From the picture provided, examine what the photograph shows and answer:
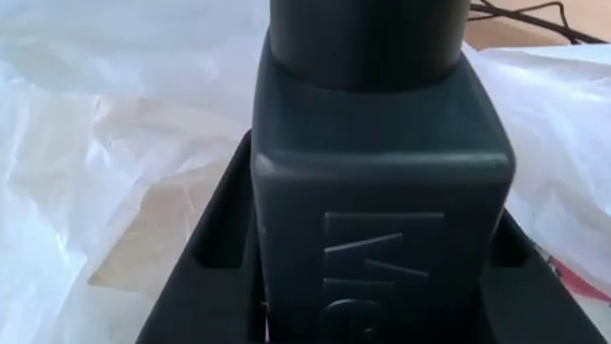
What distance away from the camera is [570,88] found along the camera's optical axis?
164 mm

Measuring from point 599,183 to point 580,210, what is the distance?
1.2cm

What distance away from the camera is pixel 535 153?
17.2 centimetres

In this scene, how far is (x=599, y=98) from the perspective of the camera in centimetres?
15.8

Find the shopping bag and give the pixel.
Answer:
(62, 113)

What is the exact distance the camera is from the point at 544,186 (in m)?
0.17

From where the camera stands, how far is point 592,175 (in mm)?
157

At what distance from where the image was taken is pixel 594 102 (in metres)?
0.16

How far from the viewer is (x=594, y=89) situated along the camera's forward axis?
16.0cm

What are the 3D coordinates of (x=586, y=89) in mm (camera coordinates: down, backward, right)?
(-31, -161, 106)

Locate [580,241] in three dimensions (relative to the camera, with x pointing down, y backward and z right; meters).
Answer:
(0.025, -0.158, 0.101)

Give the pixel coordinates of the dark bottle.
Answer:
(376,180)

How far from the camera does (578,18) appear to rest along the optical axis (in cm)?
34.9
